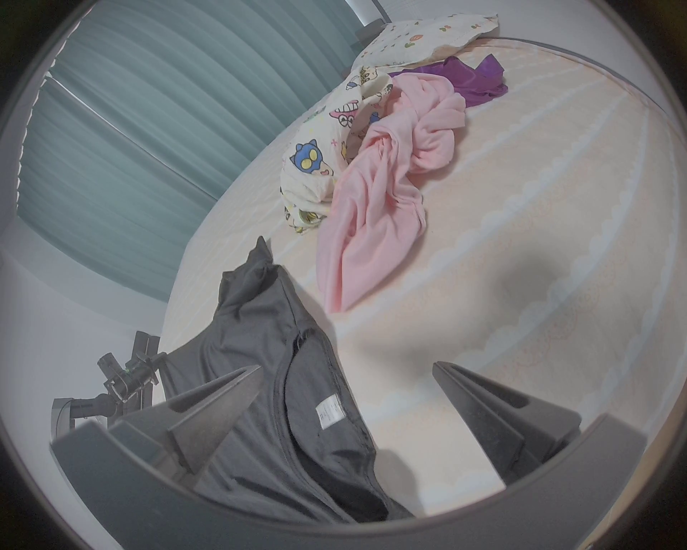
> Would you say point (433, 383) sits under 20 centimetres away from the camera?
yes
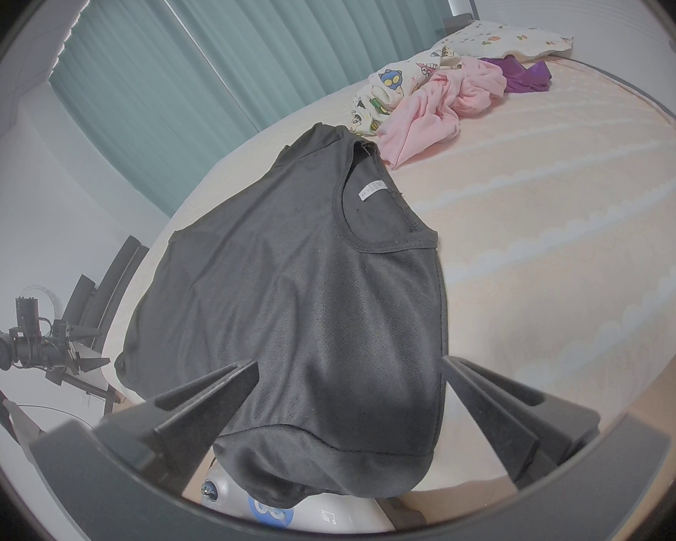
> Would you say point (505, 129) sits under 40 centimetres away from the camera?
yes
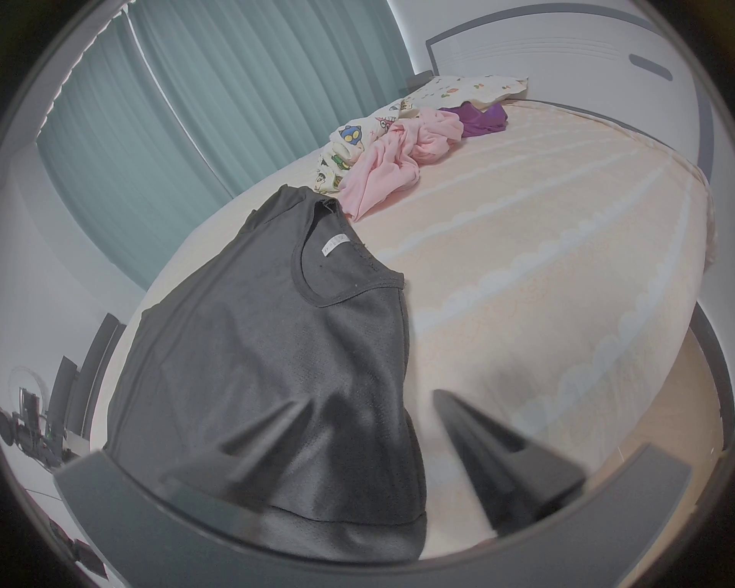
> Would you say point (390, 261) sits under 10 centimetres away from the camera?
no
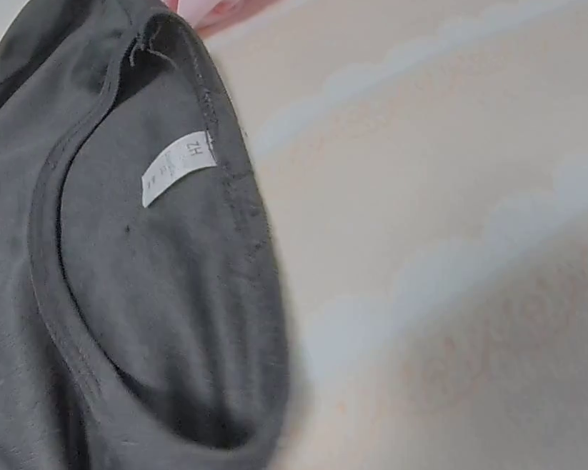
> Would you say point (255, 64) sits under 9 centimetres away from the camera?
no
